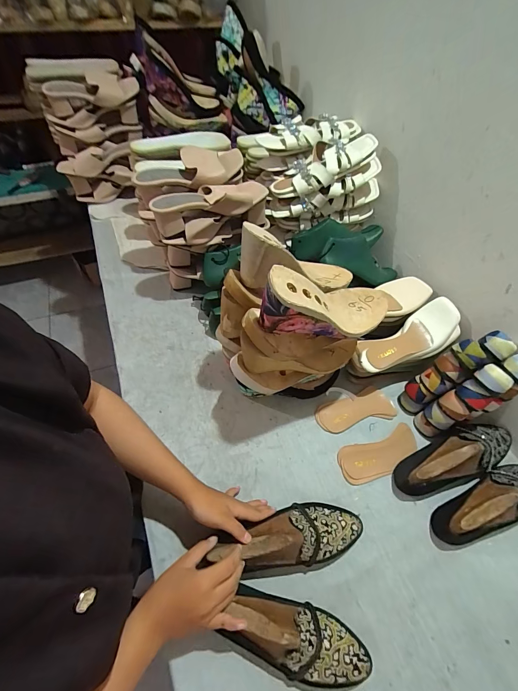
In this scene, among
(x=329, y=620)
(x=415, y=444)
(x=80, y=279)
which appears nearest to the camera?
(x=329, y=620)

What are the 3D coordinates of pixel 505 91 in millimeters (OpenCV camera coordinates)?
(368, -379, 476)

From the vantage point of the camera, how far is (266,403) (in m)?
0.656

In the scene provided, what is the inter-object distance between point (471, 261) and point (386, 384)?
0.953 feet

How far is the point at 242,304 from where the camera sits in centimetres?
49.6

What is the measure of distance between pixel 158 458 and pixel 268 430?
0.241 metres

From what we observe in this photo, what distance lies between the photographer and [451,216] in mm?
631

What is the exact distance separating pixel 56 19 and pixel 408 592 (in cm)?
159.2

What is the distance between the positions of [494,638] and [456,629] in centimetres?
5.3

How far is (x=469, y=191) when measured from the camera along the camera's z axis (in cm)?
57.1

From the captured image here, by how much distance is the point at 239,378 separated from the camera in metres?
0.557

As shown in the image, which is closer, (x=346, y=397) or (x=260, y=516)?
(x=260, y=516)

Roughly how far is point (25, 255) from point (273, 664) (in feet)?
5.978

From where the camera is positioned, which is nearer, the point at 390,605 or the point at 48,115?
the point at 390,605

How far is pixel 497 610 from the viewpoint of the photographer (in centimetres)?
48.4

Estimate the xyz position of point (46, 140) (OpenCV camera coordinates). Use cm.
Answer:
(-81.3, -78.4, 121.7)

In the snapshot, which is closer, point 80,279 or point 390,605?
point 390,605

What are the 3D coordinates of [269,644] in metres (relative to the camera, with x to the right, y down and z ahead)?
(0.014, 0.380, 0.404)

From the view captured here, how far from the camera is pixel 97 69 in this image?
2.603 ft

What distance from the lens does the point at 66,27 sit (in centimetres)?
94.1

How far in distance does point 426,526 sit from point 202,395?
467 mm

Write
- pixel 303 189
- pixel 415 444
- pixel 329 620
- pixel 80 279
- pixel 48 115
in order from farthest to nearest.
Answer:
pixel 80 279 > pixel 48 115 > pixel 303 189 > pixel 415 444 > pixel 329 620

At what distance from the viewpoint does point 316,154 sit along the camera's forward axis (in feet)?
2.316
